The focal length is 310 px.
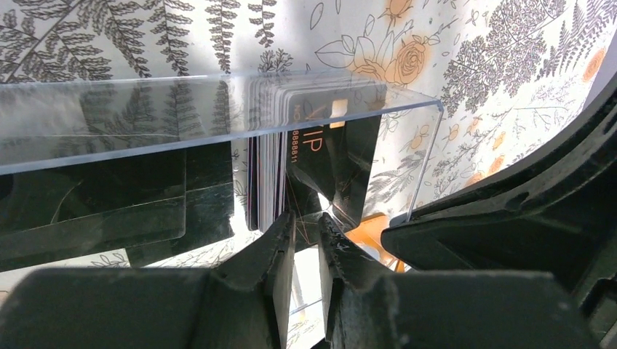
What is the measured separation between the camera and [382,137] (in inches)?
8.54

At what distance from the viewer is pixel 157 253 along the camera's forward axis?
0.507ft

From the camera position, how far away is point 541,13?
25.2cm

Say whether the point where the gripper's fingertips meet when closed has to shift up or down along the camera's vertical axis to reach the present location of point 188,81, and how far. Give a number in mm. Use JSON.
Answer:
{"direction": "up", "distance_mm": 59}

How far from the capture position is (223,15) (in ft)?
0.407

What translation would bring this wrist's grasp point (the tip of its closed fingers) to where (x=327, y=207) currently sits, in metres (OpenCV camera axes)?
(0.012, -0.003, 0.015)

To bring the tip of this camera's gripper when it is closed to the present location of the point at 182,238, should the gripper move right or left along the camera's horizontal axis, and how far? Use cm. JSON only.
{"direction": "left", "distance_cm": 6.3}

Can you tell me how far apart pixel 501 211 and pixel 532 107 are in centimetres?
29.7

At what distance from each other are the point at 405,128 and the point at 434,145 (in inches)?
1.98

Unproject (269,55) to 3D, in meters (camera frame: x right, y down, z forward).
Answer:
(-0.019, -0.056, 0.143)

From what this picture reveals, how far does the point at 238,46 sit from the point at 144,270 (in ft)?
0.393

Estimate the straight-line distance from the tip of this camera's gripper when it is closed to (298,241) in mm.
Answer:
24

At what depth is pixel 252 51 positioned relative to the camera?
138 mm

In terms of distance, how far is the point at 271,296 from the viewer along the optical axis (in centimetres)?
7.1

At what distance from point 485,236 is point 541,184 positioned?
0.093ft

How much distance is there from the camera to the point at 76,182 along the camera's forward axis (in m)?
0.120

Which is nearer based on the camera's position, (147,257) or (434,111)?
(147,257)

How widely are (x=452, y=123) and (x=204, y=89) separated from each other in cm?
20.7

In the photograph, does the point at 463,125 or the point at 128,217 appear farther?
the point at 463,125

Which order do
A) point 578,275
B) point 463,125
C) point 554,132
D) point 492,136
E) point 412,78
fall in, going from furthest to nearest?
point 554,132, point 492,136, point 463,125, point 412,78, point 578,275

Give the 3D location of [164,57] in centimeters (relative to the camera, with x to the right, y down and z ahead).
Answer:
(-5.6, -4.6, 12.0)

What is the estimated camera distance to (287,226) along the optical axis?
0.121m

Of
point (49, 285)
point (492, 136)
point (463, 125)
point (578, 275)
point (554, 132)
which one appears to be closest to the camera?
point (49, 285)

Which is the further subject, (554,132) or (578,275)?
(554,132)

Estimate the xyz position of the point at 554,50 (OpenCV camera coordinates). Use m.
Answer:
(0.232, -0.121, 0.294)

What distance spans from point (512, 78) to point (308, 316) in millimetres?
280

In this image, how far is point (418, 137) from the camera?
9.41 inches
